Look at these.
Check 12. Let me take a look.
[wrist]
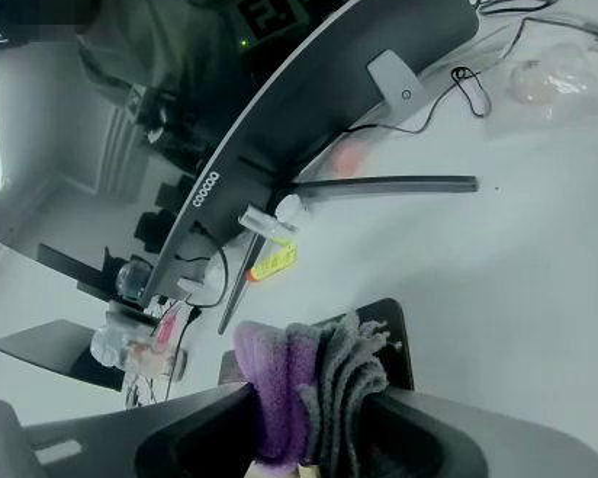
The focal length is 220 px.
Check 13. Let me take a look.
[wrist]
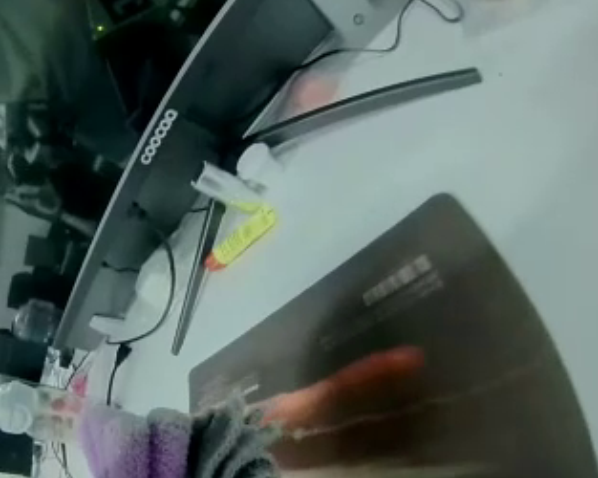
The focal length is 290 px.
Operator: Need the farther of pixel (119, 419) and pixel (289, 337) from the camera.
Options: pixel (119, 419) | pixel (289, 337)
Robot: pixel (289, 337)
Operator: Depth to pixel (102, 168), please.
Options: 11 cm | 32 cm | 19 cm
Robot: 19 cm
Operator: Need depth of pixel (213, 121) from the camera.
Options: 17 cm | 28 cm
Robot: 28 cm
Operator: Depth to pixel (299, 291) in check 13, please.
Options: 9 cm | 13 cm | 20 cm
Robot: 20 cm
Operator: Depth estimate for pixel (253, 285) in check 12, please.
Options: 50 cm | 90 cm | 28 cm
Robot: 28 cm
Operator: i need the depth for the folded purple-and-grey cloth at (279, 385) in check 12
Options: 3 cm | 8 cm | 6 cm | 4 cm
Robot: 8 cm
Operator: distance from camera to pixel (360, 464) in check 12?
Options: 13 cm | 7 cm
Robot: 7 cm
